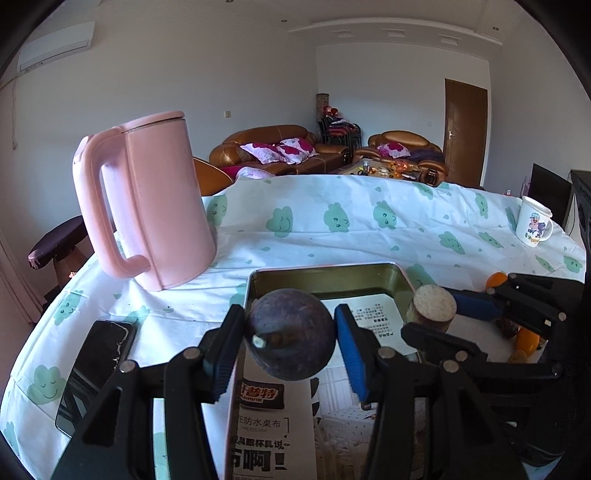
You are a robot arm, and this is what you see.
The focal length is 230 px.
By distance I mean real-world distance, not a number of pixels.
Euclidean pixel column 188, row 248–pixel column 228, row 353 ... 22.0cm
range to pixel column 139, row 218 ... 21.4cm
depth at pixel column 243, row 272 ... 28.1cm
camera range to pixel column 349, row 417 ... 13.1cm
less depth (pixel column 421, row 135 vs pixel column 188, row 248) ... Pixel column 188, row 248
